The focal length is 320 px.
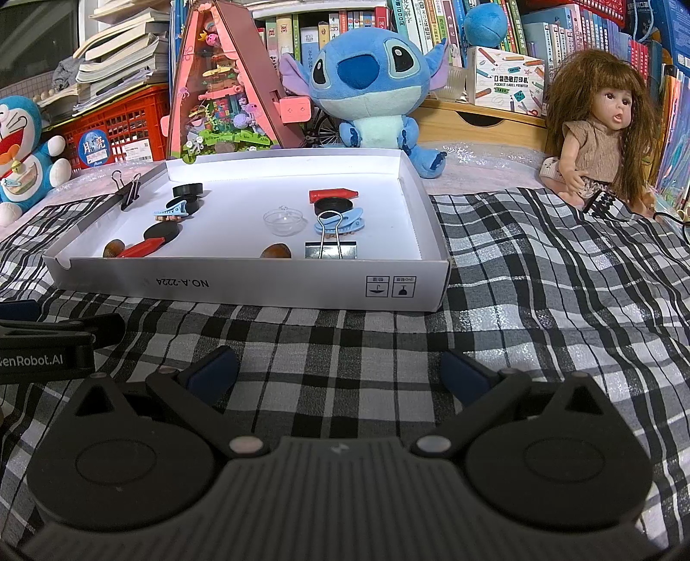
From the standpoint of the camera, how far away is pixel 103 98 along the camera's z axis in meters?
0.38

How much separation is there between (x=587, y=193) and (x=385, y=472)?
424 millimetres

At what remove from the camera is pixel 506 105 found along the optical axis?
0.39 metres

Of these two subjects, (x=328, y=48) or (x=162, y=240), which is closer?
(x=162, y=240)

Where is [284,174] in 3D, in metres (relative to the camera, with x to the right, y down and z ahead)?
(-0.065, -0.115, 0.351)

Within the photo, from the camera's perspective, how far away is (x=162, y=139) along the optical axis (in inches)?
17.43

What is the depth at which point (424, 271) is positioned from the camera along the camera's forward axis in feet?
0.53

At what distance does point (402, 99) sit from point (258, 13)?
282 mm

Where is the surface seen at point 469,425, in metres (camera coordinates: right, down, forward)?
(0.028, 0.032, 0.060)

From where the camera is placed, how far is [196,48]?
0.950 ft

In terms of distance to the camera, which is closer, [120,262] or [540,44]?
[120,262]

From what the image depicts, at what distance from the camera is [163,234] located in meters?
0.24

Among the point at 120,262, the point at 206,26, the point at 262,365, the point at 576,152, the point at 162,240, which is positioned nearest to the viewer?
the point at 262,365

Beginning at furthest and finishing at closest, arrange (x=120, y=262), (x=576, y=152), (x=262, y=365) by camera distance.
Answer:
(x=576, y=152), (x=120, y=262), (x=262, y=365)

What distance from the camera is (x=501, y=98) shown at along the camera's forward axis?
38.7cm

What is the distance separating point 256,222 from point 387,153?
17.0 centimetres

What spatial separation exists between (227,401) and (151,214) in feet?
0.78

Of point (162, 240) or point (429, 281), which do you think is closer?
point (429, 281)

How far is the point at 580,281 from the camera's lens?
0.20 m

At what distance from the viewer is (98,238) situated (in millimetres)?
242

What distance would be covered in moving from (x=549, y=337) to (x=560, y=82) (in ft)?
1.23

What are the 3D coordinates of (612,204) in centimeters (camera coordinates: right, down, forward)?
(34.7, -9.1, 29.6)

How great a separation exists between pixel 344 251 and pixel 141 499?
0.585 feet
